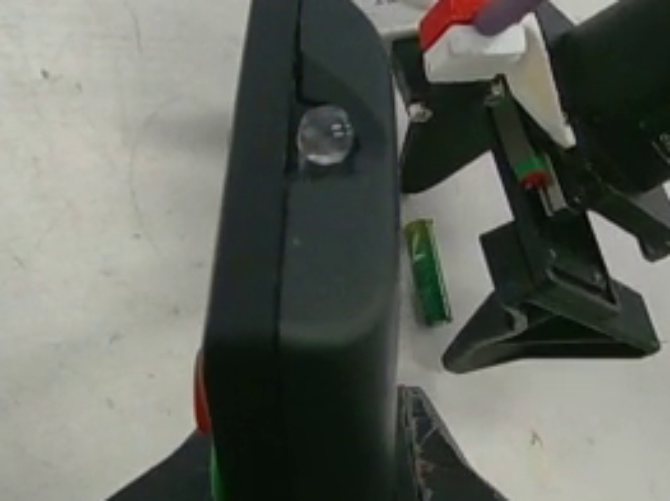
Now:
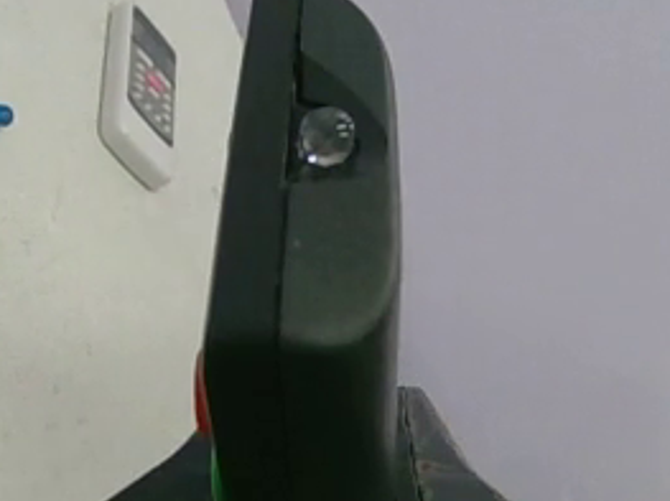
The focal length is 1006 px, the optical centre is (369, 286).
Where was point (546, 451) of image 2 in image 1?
out of view
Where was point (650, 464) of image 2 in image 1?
out of view
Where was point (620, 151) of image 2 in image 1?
out of view
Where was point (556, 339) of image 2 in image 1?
out of view
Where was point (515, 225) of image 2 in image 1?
out of view
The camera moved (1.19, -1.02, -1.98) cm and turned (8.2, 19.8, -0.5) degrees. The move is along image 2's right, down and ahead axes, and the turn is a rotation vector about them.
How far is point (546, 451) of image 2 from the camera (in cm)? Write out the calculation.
Match in image 1: out of view, so can't triangulate
Estimated depth ≈ 83.1 cm
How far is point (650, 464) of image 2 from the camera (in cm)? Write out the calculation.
Match in image 1: out of view, so can't triangulate
Estimated depth ≈ 80.8 cm
